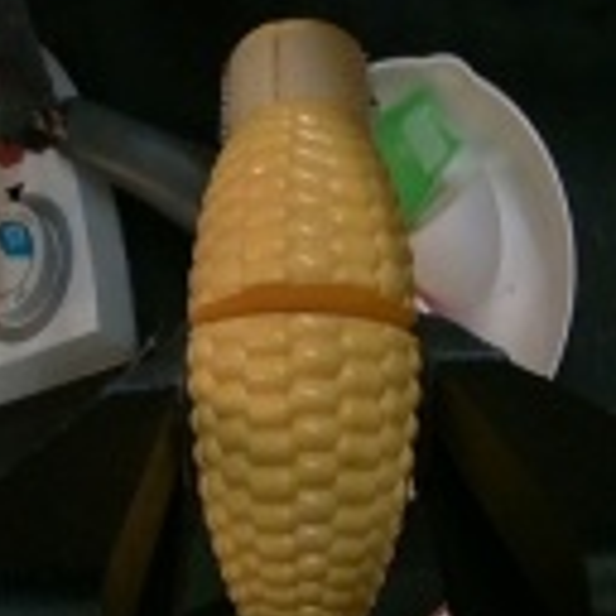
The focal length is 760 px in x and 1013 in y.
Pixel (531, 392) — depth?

Seen from the camera, pixel (531, 392) lies at a depth of 10.6 centimetres.

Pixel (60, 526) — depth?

Seen from the camera, pixel (60, 526) lies at a depth of 8.0 centimetres.

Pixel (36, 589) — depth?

Seen from the camera, pixel (36, 589) lies at a depth of 7.2 centimetres.

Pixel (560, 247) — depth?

Seen from the camera, pixel (560, 247) lies at a depth of 25.2 centimetres.

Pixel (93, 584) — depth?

Seen from the camera, pixel (93, 584) lies at a depth of 7.3 centimetres.

